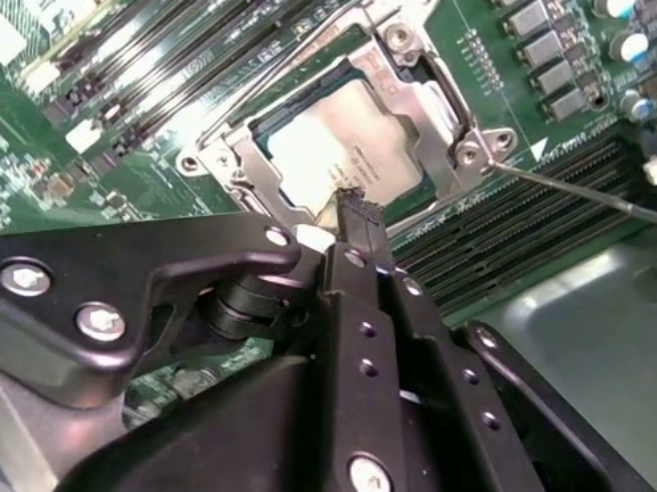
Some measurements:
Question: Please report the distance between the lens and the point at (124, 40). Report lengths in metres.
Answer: 0.160 m

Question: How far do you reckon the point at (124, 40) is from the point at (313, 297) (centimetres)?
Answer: 10.6 cm

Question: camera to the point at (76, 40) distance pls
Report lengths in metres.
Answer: 0.157 m

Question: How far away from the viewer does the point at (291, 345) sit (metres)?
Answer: 0.112 m

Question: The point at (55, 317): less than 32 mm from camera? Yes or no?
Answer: no

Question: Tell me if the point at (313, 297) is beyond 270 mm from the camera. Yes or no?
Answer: no

